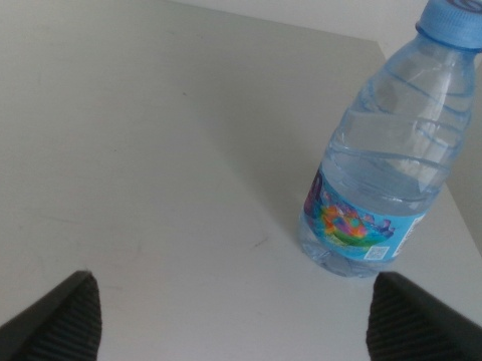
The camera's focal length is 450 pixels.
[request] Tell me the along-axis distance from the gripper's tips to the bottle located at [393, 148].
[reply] Around 4.7 in forward.
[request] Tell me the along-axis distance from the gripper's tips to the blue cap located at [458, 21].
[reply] Around 4.1 in forward.
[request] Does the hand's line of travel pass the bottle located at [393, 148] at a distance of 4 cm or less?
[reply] No.
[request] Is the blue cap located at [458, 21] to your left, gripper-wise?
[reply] No.
